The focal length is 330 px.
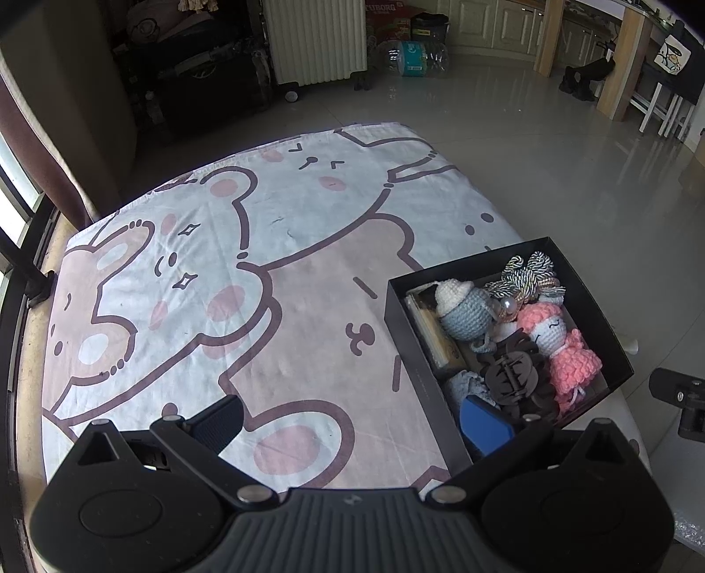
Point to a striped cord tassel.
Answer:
[527,273]

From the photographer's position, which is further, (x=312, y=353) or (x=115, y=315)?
(x=115, y=315)

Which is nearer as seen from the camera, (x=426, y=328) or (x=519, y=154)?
(x=426, y=328)

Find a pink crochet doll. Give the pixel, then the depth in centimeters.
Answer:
(568, 352), 26.7 centimeters

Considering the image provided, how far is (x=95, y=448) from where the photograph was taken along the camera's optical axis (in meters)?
0.069

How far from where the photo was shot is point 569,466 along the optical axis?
0.202 ft

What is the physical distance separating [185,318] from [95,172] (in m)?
0.527

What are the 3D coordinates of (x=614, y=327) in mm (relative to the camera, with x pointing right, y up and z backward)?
(538, -10, -515)

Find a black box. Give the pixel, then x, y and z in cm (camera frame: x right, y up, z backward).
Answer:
(398, 324), at (4.2, -0.1, -29.2)

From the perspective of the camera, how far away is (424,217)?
1.371 ft

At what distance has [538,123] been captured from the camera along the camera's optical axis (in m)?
0.936

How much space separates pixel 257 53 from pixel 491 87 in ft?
3.303

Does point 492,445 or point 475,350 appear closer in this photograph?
point 492,445

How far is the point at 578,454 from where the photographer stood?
0.215ft

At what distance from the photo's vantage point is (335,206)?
434mm

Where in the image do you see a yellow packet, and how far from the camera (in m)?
[434,335], 0.273 m

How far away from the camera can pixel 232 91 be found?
85.2 centimetres

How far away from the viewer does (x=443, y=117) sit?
2.985ft

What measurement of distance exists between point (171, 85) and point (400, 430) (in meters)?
1.176

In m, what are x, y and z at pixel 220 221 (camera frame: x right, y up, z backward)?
(-0.189, 0.146, -0.435)

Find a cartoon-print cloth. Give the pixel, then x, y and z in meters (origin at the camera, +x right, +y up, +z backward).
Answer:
(198, 273), at (-0.196, 0.063, -0.387)

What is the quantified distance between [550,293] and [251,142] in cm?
92.2

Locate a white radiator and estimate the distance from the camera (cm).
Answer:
(315, 40), 82.6 cm
